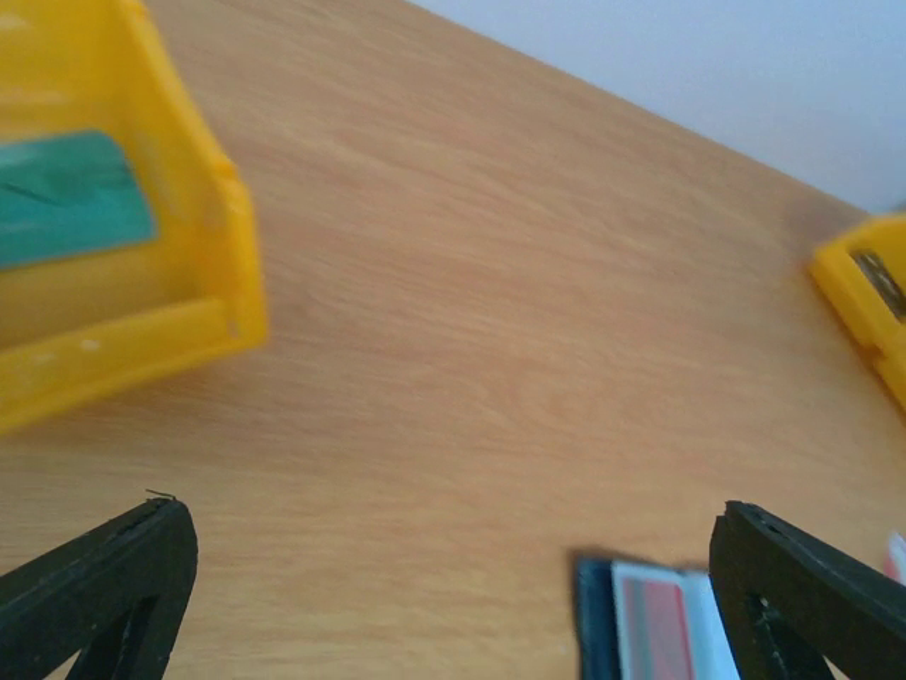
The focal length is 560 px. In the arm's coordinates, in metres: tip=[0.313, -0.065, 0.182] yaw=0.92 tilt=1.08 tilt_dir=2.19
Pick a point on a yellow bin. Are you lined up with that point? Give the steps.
Yellow bin: at (146, 336)
Where the gripper would land if lowered straight down: (250, 609)
Offset right in the picture ≈ -0.066 m
Offset up in the picture ≈ 0.090 m
Picture right, in the arm's axes = (cos(yaw), sin(yaw)) = (cos(0.92), sin(0.92)) = (0.606, 0.796)
Picture up, in the arm's axes = (-sin(yaw), cos(yaw)) = (-0.796, 0.606)
Move = offset right × picture right + offset up × picture up = -0.066 × (0.606, 0.796) + 0.090 × (-0.796, 0.606) = (-0.112, 0.002) m
New position = tip + move = (0.313, -0.065) + (-0.112, 0.002) = (0.201, -0.063) m
Length of the move = √((-0.112)² + 0.002²) = 0.112 m
Lined up (within 0.02 m)? 0.112 ≥ 0.02, so no
